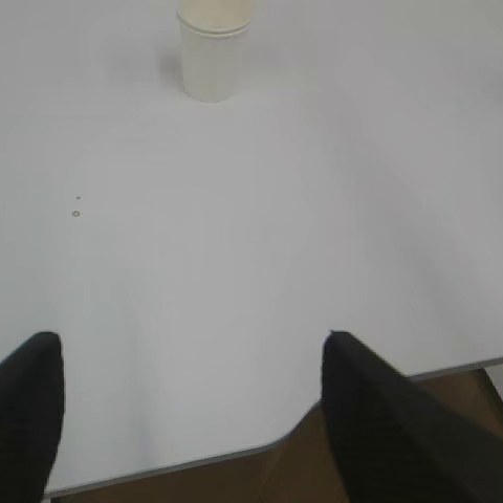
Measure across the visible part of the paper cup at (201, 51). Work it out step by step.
True size ≈ 5.7 cm
Endpoints: (180, 51), (240, 51)
Size in pixels = 240 − 180 = 60 px
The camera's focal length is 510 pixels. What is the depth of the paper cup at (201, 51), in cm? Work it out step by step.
Distance from the camera = focal length × true size / size in pixels = 510 × 5.7 / 60 = 48.5 cm
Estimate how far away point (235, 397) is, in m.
0.34
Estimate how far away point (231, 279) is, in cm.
40.0
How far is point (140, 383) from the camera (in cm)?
35.0
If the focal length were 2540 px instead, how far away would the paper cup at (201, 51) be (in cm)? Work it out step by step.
Distance from the camera = focal length × true size / size in pixels = 2540 × 5.7 / 60 = 241.3 cm
